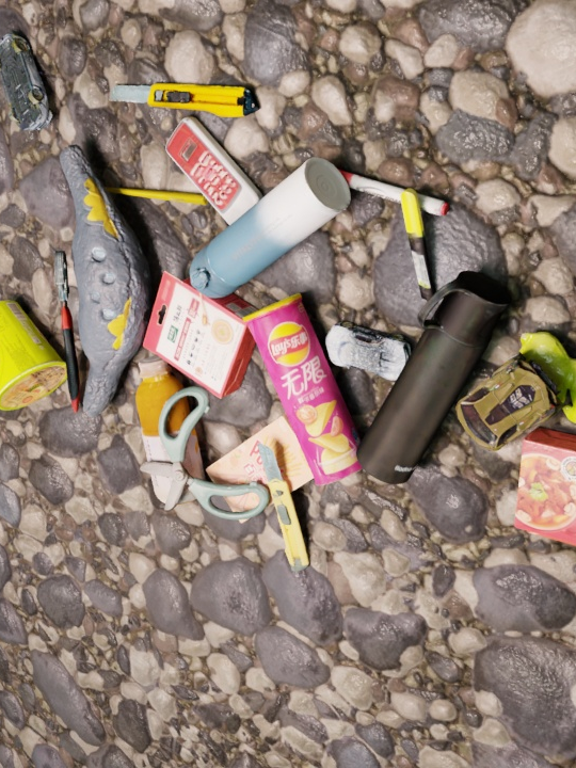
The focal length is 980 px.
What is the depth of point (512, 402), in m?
0.967
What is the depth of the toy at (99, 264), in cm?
121.7
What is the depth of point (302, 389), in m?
1.077
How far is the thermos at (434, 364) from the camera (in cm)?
102.4
